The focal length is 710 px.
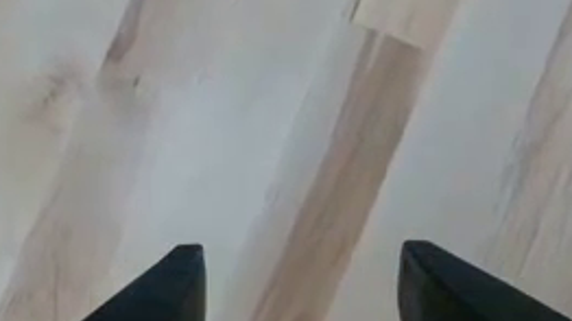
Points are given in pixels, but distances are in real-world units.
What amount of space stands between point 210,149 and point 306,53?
59 millimetres

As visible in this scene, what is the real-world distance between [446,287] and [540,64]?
241 millimetres

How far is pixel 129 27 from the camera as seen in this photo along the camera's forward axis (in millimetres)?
309

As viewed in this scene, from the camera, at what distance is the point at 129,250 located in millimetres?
304

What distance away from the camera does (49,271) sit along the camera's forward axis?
30.4 centimetres

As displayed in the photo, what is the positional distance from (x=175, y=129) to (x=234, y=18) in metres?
0.055

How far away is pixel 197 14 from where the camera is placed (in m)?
0.309

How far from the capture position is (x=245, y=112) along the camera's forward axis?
12.08 inches

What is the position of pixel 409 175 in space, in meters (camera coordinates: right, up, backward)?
(0.051, -0.006, -0.305)

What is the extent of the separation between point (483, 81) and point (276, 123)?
90mm

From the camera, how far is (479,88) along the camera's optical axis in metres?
0.306

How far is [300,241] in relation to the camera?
304 millimetres

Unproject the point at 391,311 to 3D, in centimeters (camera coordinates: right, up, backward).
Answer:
(4.4, -6.3, -30.2)

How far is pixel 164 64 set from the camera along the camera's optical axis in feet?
1.011

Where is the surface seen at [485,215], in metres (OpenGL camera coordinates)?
(0.083, -0.023, -0.304)

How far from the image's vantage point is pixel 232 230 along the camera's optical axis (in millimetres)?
304

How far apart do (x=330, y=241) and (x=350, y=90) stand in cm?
6.5

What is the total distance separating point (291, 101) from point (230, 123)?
0.092 ft
